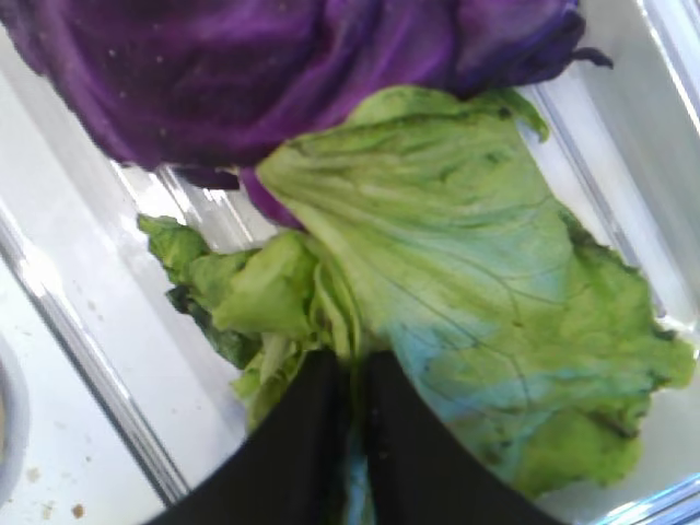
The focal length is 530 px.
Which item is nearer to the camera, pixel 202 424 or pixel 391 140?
pixel 391 140

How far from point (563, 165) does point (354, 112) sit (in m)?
0.07

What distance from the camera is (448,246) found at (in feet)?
0.38

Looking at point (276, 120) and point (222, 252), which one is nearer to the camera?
point (276, 120)

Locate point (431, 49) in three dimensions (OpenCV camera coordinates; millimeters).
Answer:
(15, -39, 106)

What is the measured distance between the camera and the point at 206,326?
0.454 ft

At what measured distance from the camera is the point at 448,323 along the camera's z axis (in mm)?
114

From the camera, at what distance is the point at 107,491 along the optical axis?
16.3 centimetres

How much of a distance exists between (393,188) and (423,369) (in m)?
0.04

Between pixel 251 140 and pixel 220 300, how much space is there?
1.46 inches

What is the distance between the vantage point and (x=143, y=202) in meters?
0.15

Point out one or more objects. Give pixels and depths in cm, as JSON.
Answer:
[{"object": "cabbage", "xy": [273, 65], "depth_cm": 10.3}, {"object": "lettuce", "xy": [471, 283], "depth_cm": 11.6}]

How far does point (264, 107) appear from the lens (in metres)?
0.11

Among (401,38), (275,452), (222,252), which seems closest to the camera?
(275,452)

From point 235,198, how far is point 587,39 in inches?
3.94

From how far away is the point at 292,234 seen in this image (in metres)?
0.12

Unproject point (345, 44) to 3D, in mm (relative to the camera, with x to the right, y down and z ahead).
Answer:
(-2, -39, 102)

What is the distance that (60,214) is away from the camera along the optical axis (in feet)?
0.50
